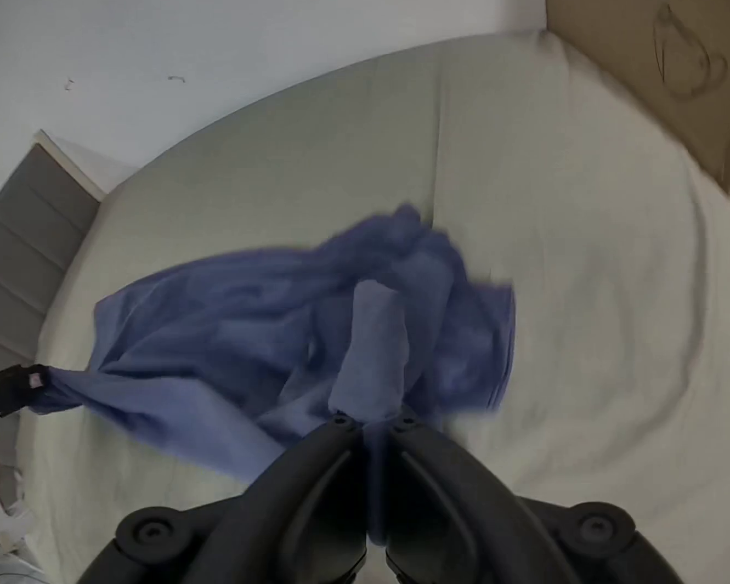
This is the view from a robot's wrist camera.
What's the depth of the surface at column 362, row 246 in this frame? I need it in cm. ~27.2 cm
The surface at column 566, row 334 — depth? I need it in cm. ~19.4 cm
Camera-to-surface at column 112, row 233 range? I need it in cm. ~61.3 cm
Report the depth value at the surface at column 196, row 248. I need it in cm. ~40.3 cm
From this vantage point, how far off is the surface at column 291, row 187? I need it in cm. ~38.6 cm
